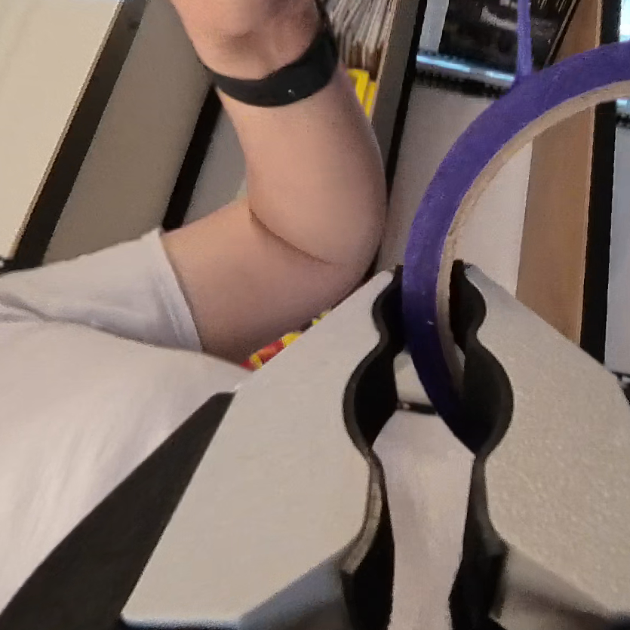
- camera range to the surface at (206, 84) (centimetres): 214
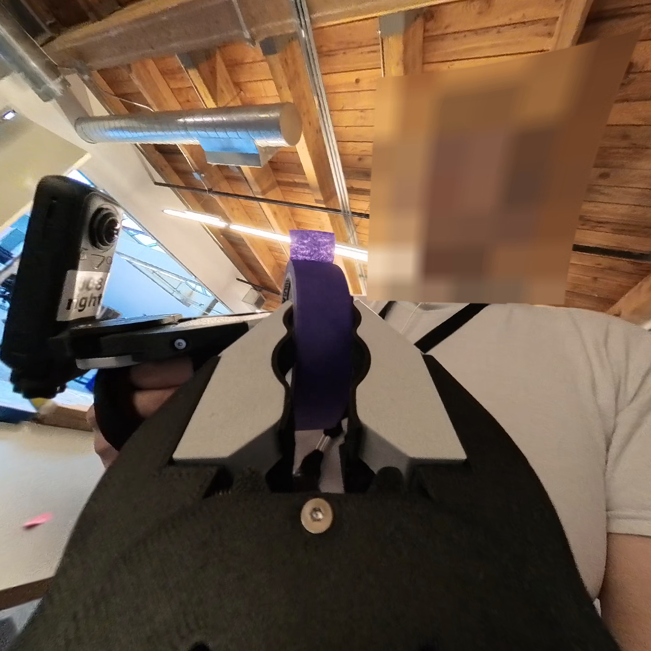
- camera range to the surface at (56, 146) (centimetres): 286
